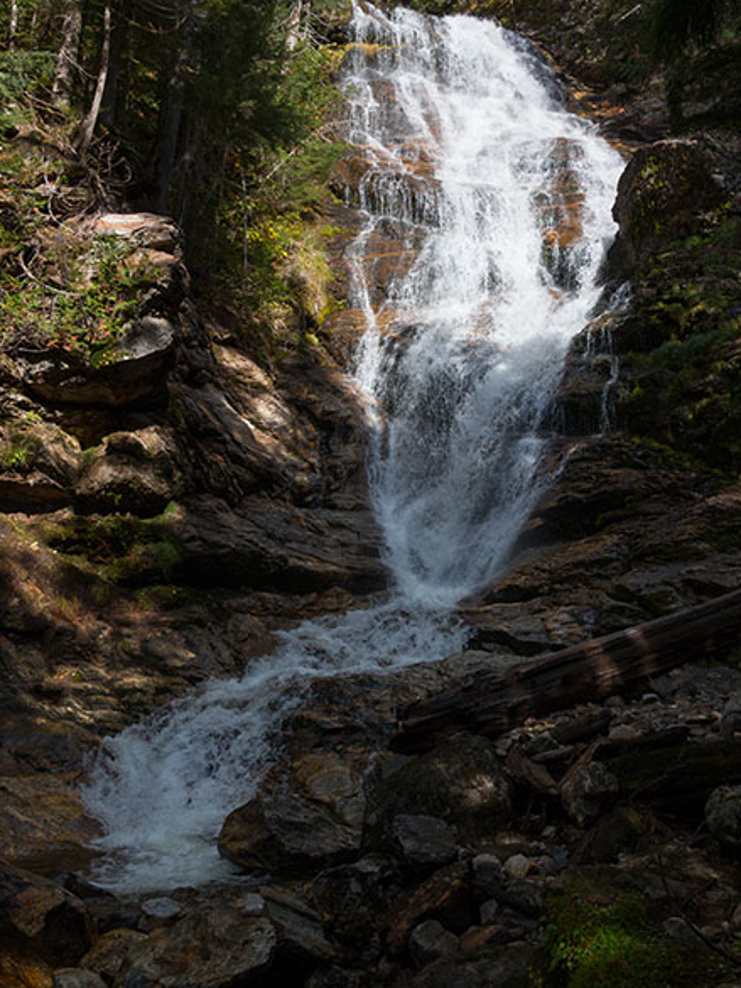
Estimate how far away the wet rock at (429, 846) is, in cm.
394.3
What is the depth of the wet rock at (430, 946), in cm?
324.2
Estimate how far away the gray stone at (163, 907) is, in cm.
448.0
